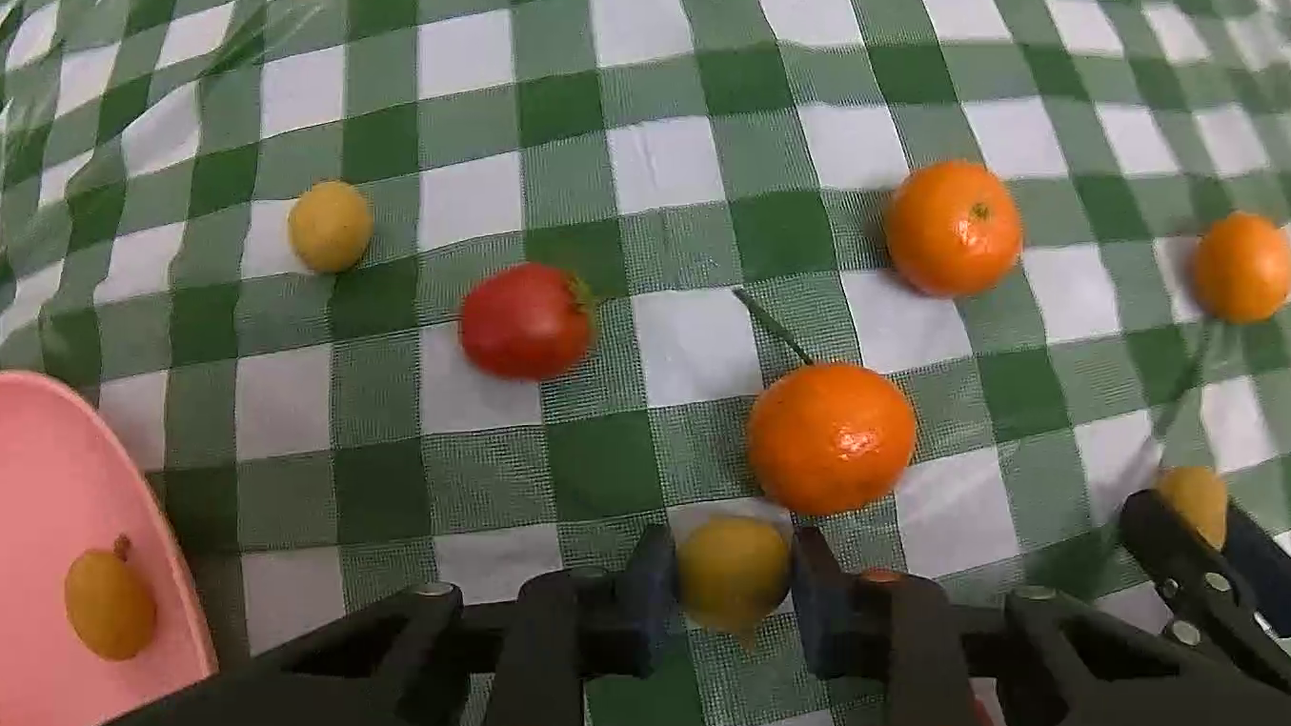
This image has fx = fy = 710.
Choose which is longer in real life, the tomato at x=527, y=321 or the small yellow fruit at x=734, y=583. tomato
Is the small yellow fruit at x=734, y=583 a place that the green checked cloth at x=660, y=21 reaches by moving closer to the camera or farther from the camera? closer
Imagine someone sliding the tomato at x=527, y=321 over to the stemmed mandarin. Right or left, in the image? right
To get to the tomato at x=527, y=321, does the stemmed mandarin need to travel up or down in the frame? up
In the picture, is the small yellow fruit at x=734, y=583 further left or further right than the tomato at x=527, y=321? right
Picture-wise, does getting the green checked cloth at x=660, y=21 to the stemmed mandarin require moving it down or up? down
